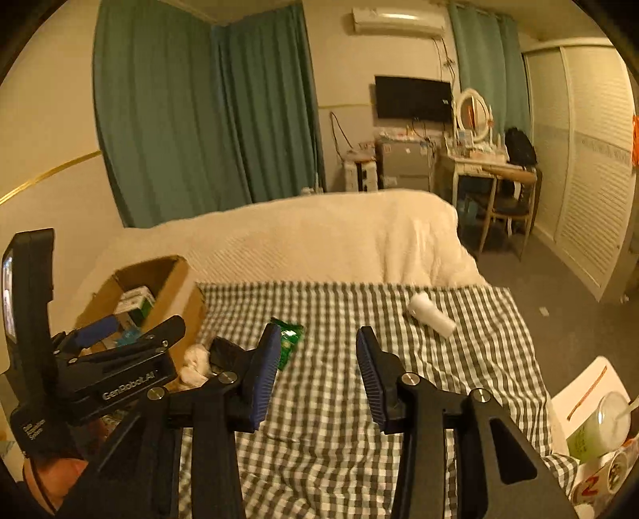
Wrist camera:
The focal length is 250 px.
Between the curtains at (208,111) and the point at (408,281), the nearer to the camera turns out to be the point at (408,281).
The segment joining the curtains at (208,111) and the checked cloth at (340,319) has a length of 220.0 cm.
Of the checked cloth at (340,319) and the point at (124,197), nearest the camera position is the checked cloth at (340,319).
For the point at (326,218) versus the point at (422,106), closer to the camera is the point at (326,218).
